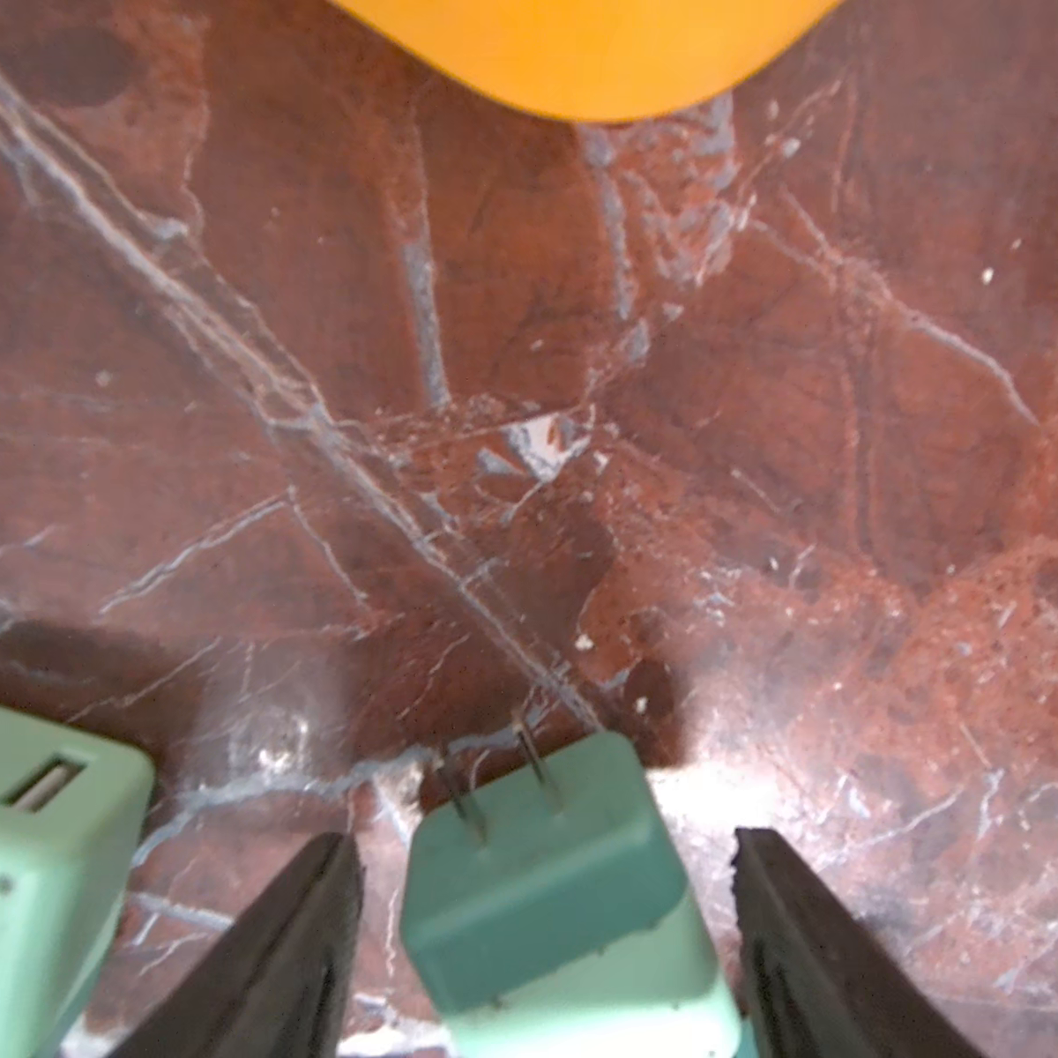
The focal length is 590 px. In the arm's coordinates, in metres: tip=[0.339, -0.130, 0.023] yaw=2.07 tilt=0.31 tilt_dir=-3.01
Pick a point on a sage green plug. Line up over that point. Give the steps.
Sage green plug: pixel (553, 881)
Going straight down, the gripper lands at: (544, 860)
Error right in the image ~ 0.000 m
Error up in the image ~ 0.006 m, ignoring height (the point only appears below the landing spot because of the viewpoint)
Image right, in the arm's axes = (cos(yaw), sin(yaw)) = (cos(2.07), sin(2.07)) = (-0.479, 0.878)
Image up, in the arm's axes = (-sin(yaw), cos(yaw)) = (-0.878, -0.479)
Move = error right * image right + error up * image up = 0.000 * (-0.479, 0.878) + 0.006 * (-0.878, -0.479) = (-0.005, -0.003) m
Target = tip + move = (0.339, -0.130) + (-0.005, -0.003) = (0.334, -0.133) m
Length of the move = sqrt((-0.005)**2 + (-0.003)**2) = 0.006 m
Lined up already (within 0.02 m)? 0.006 < 0.02, so yes
